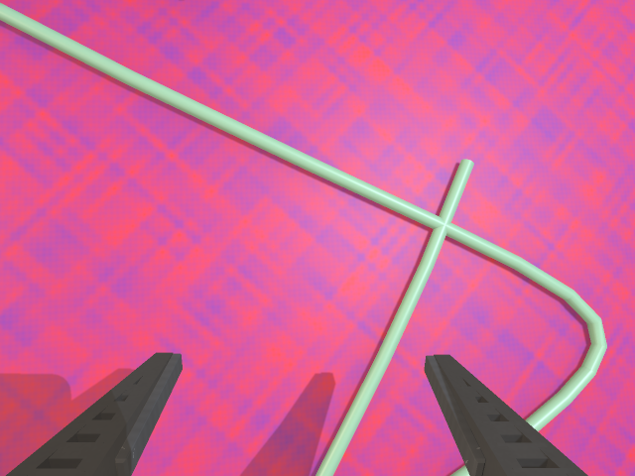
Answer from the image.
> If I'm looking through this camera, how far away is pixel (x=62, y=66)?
14.3 cm
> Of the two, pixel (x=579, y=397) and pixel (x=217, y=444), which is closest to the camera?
Pixel (x=217, y=444)
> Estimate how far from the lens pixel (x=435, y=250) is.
15.2 cm
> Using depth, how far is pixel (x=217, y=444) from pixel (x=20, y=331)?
7.6 cm
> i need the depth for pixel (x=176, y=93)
14.3 cm
